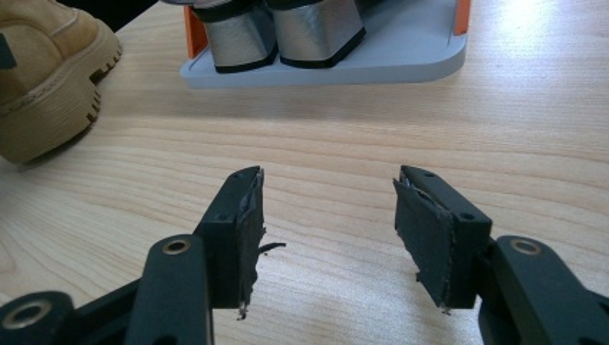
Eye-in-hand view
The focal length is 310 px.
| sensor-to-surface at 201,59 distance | 0.297 metres |
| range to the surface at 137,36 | 0.449 metres |
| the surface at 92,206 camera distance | 0.214 metres |
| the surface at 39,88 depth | 0.274 metres |
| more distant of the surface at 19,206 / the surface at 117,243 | the surface at 19,206 |
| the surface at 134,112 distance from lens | 0.290 metres |
